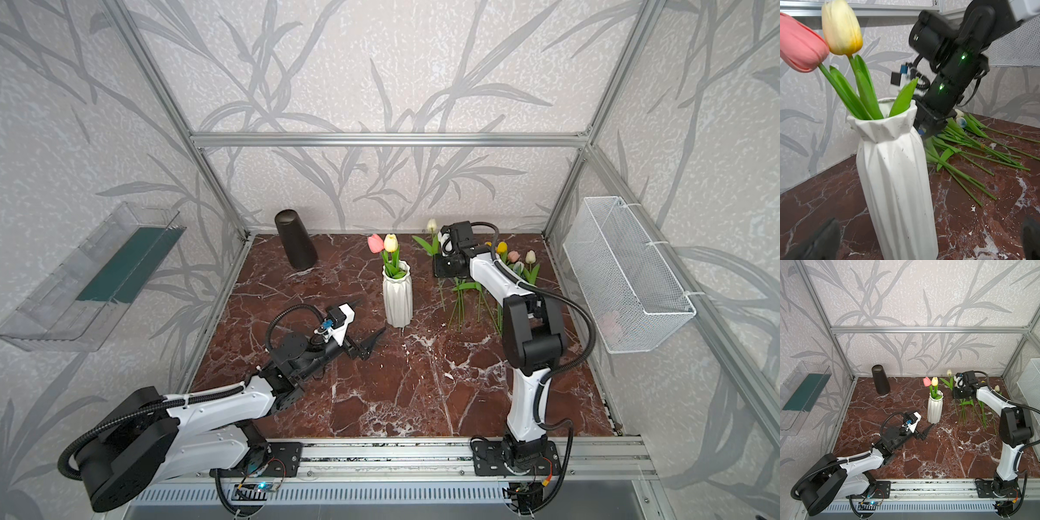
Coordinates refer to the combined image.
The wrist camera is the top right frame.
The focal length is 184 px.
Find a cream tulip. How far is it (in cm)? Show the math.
Pixel: (841, 27)
Edge pixels: (823, 34), (858, 22)
Apparent size = √((858 − 823)² + (34 − 22)²) = 37 px
Physical size ≈ 3.2 cm
Depth = focal length × physical size / apparent size = 184 × 3.2 / 37 = 15.9 cm
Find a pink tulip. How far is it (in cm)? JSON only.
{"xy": [793, 42], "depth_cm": 13.9}
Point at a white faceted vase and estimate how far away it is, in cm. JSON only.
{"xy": [896, 186], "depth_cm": 19.0}
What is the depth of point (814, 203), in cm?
41.9
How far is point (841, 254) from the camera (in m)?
0.31
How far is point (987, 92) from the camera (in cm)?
77.0
